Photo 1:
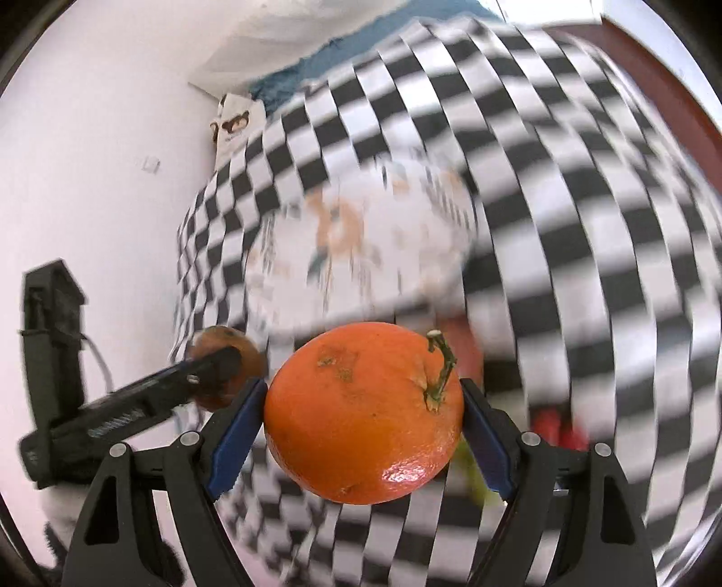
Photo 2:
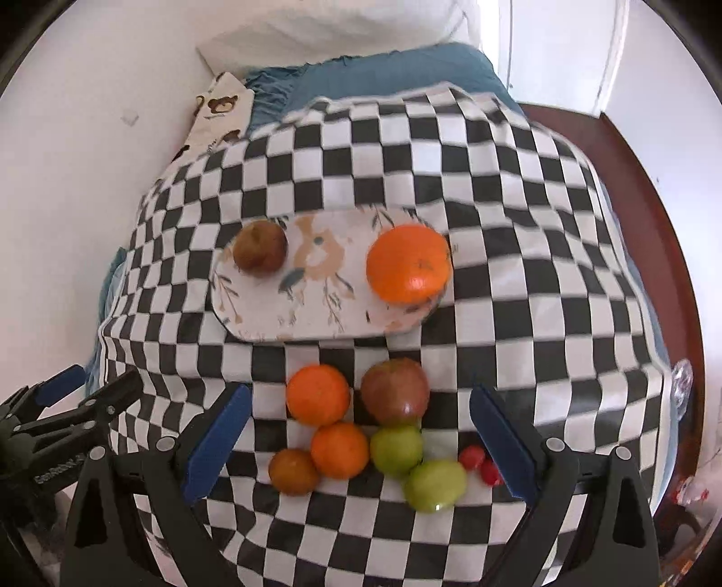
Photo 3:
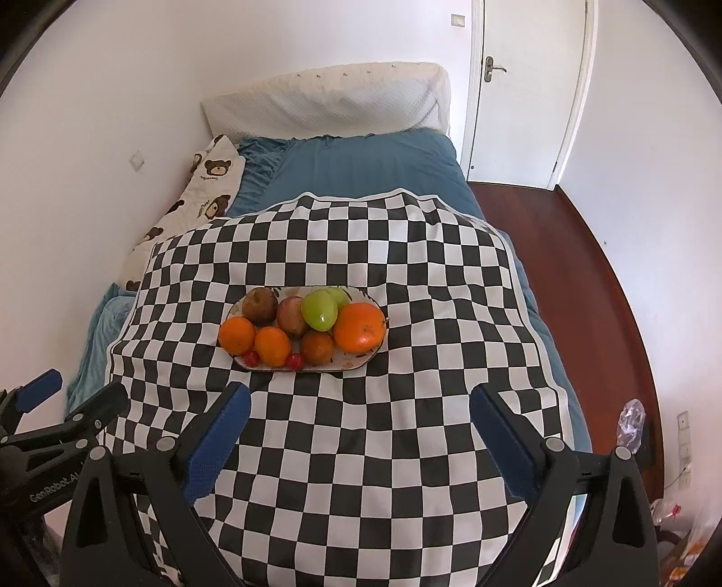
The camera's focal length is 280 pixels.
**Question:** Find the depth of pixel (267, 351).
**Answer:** 15.7 inches

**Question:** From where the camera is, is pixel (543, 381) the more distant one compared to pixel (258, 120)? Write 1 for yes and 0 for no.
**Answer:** 0

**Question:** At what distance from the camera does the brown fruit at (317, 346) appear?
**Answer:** 16.0 inches

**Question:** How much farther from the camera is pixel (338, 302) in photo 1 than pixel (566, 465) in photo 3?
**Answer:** 8.5 inches

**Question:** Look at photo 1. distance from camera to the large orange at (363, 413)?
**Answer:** 3.0 inches

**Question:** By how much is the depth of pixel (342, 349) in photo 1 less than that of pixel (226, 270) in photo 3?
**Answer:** 16.0 inches

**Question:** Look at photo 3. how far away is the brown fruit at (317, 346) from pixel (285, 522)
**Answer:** 10.3 inches

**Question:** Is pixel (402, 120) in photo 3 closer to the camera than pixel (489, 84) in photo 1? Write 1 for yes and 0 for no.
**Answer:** 0

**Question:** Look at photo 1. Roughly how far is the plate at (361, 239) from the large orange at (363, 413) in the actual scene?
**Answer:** 8.5 inches

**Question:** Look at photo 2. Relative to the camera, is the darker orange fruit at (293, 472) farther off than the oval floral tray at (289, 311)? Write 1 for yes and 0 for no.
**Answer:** 0

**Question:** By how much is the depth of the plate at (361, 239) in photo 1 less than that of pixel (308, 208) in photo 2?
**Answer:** 2.4 inches

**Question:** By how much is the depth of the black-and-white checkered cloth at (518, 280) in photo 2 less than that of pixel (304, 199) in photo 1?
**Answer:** 2.1 inches

